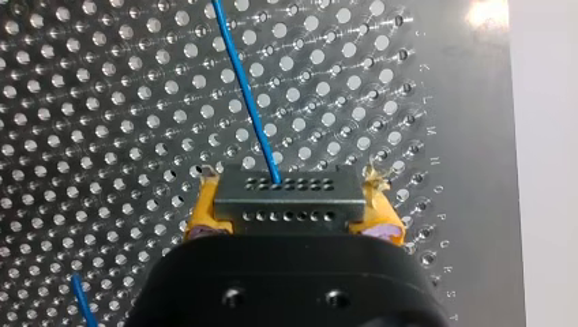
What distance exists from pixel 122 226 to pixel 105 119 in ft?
0.274

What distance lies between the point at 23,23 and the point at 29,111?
0.197 feet

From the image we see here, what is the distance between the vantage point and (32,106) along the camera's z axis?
0.978ft

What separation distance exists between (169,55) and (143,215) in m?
0.122

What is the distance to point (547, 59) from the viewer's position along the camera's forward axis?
0.263m

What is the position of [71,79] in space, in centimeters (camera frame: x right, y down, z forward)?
(-15.3, -6.6, 28.8)

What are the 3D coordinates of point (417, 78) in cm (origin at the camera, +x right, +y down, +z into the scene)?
(8.2, -6.2, 26.5)

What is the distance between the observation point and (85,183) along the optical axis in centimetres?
31.0

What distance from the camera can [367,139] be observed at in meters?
0.280

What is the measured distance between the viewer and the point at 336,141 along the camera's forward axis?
0.924 ft

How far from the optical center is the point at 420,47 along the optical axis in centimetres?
26.0

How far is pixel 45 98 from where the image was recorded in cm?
29.4

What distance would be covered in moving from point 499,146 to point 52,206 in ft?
1.080

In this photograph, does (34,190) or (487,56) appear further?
(34,190)

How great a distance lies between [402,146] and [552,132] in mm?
99

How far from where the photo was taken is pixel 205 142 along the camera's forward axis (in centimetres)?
29.0

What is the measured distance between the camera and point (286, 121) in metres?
0.280

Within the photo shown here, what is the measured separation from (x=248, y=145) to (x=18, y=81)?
0.561 feet

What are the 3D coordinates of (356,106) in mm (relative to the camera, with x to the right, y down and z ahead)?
(44, -45, 272)
